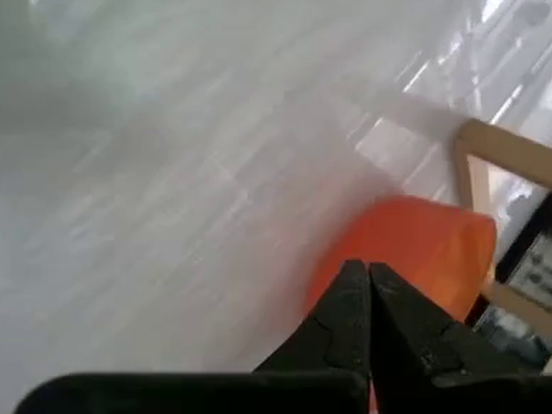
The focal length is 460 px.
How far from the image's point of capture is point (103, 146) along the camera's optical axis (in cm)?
12.8

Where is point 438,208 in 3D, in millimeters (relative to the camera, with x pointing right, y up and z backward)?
(82, -1, -224)

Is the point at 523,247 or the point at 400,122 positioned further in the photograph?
the point at 523,247

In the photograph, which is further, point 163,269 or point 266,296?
point 266,296

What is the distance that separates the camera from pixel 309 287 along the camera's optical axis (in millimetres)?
235

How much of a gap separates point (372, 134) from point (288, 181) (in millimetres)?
53

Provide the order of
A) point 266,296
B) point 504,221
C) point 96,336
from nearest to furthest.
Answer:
point 96,336 → point 266,296 → point 504,221

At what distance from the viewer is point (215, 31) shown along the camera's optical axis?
0.134 m

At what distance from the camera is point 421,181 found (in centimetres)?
27.3

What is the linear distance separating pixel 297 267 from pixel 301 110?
8.0 centimetres

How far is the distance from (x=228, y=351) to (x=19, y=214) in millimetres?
119

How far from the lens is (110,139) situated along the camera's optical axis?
5.07 inches

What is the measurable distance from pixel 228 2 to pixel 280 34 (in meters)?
0.024

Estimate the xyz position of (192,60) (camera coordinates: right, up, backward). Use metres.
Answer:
(-0.023, 0.042, -0.134)

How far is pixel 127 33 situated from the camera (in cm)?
11.8

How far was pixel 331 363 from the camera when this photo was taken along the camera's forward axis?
0.060m

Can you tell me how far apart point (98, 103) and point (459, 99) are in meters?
0.210

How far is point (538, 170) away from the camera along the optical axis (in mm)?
226

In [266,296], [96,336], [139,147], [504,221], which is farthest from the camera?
[504,221]

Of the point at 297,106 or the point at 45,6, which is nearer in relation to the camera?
the point at 45,6

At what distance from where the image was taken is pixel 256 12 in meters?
0.141

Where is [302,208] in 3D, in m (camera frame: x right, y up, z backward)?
(0.012, -0.001, -0.203)

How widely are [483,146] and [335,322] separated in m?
0.219
